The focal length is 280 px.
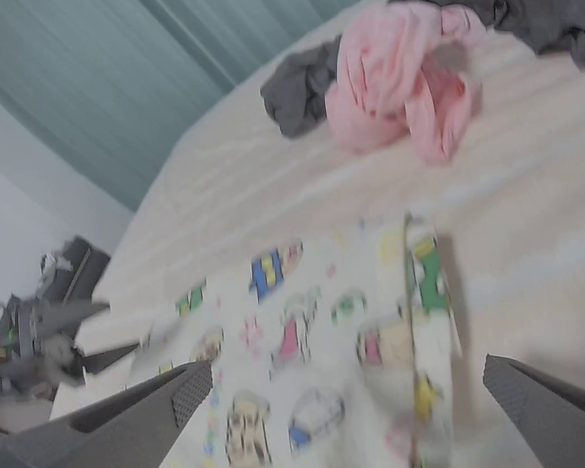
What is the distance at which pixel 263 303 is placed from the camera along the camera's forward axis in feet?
0.709

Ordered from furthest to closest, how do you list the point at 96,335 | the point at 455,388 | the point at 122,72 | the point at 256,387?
the point at 122,72 > the point at 96,335 > the point at 256,387 > the point at 455,388

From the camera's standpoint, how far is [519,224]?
13.6 cm

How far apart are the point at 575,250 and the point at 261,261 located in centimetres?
22.4

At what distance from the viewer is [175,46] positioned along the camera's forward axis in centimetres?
139.5

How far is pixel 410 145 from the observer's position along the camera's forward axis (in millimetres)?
237

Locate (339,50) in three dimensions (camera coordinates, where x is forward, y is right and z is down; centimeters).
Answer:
(26.9, 4.5, -19.6)

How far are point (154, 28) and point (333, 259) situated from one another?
179.9 centimetres

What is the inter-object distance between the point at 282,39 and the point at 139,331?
1470 mm

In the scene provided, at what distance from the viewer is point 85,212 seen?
212.1 cm

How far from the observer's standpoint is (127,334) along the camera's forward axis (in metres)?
0.465

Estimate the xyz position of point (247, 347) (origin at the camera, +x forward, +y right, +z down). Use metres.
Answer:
(0.201, -0.034, 0.082)

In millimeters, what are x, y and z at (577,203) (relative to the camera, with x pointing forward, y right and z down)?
(113, 162, -17)

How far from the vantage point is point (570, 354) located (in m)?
0.086

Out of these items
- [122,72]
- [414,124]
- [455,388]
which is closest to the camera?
[455,388]

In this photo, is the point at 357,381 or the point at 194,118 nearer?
the point at 357,381

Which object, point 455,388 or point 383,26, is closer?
point 455,388

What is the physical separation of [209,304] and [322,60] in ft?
1.000

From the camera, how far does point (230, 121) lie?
2.731 ft

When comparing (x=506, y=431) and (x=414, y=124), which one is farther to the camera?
(x=414, y=124)

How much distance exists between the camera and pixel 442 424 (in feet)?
0.325

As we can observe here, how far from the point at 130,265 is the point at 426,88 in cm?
75.2

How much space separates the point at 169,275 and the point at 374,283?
1.306 ft
